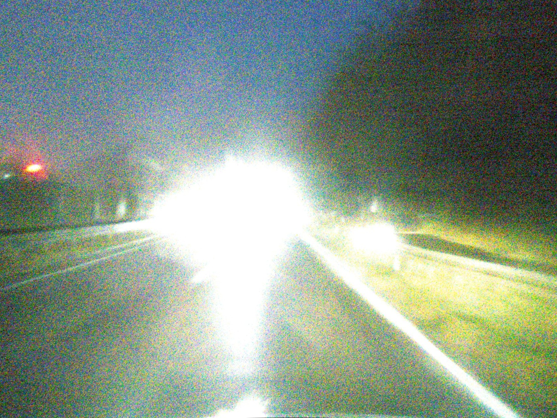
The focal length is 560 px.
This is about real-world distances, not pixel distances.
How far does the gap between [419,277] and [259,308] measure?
4.41 m

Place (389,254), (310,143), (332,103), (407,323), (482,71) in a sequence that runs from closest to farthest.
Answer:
(407,323)
(389,254)
(482,71)
(332,103)
(310,143)

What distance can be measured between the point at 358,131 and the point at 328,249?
24524 millimetres

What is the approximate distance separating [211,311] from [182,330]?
4.99ft

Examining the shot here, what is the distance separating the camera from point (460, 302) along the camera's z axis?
365 inches

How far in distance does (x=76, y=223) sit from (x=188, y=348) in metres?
15.7

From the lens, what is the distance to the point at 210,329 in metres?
7.09

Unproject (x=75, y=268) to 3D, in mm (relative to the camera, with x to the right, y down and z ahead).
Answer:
(-5006, 1388, 13951)

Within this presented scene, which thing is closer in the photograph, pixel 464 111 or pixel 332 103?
pixel 464 111

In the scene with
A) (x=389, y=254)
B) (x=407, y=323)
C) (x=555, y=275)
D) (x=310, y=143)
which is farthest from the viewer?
(x=310, y=143)

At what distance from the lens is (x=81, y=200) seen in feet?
68.9

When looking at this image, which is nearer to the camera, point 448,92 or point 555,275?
point 555,275

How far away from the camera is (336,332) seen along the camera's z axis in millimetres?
6955

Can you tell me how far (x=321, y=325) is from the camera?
742cm

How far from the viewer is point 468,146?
2136cm

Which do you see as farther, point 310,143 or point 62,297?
point 310,143

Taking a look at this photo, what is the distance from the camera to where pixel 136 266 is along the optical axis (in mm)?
14115

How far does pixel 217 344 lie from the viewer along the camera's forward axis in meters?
6.58

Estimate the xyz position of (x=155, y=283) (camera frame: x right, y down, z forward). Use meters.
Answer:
(-2.45, 1.41, 11.25)

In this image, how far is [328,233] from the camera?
93.4 ft

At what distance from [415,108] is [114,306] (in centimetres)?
2262

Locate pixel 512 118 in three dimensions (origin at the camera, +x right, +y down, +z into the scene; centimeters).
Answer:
(682, -249, 1618)

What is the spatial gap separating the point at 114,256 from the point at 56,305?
9055 millimetres
